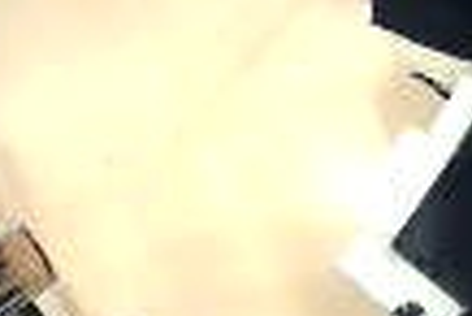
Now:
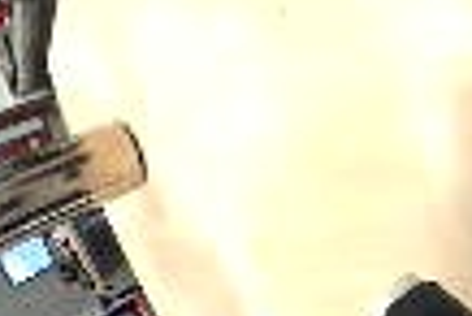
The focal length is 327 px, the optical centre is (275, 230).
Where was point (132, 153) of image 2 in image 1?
[38, 259]
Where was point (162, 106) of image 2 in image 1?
[52, 221]
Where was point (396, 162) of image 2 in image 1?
[240, 295]
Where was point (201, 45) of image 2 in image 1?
[67, 177]
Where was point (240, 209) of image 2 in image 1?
[137, 315]
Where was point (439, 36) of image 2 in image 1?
[245, 196]
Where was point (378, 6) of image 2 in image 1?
[191, 165]
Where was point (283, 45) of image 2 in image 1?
[128, 190]
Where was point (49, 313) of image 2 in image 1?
out of view
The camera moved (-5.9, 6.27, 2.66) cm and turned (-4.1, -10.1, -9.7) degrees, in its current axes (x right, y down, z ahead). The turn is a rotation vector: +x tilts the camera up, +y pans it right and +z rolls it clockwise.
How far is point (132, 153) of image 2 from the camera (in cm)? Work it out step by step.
Same point in image 1: (38, 259)
Lens distortion: too large to triangulate
Depth by eye ≈ 40.4 cm
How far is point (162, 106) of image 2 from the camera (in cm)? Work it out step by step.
Same point in image 1: (52, 221)
Lens distortion: too large to triangulate
Depth by eye ≈ 32.6 cm
